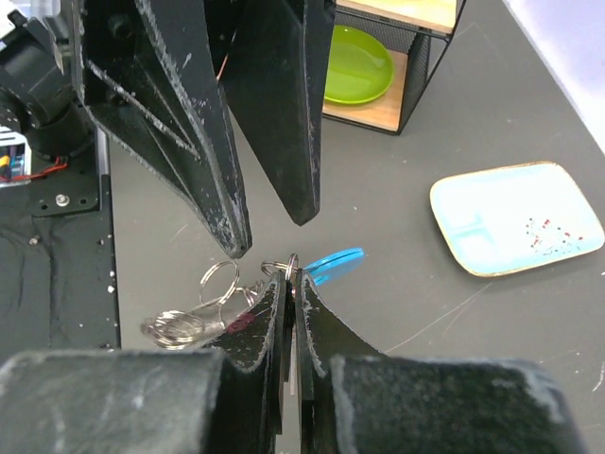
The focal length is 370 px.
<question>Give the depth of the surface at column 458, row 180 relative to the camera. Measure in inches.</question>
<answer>Estimated at 19 inches.</answer>
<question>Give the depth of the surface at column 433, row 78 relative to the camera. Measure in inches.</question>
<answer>Estimated at 23 inches.</answer>
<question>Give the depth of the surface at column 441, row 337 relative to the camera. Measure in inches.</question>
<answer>Estimated at 16 inches.</answer>
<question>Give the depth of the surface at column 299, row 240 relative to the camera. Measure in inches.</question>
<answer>Estimated at 17 inches.</answer>
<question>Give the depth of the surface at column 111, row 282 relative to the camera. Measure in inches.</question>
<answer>Estimated at 15 inches.</answer>
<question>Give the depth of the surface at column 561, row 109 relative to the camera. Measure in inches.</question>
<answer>Estimated at 23 inches.</answer>
